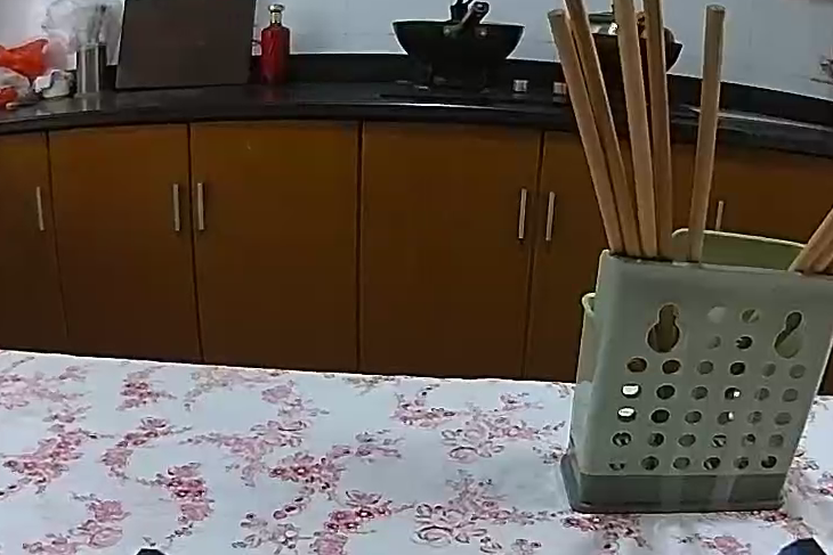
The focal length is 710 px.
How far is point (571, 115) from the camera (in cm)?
140.0
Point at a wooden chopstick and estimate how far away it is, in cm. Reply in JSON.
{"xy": [559, 23], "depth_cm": 24.0}
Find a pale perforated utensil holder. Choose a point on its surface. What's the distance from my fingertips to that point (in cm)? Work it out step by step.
Where the fingertips would meet: pixel (477, 533), depth ≈ 13.1 cm
Pale perforated utensil holder: pixel (698, 373), depth ≈ 33.9 cm
Ahead = object depth − fingertip depth = 33.9 − 13.1 = 20.8 cm
Right of the fingertips ≈ 11.0 cm
Down from the fingertips ≈ -2.3 cm
Straight-line distance = √(ahead² + right² + down²) = √(20.8² + 11.0² + (-2.3)²) = 23.6 cm
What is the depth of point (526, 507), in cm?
37.0
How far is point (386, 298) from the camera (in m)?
1.536
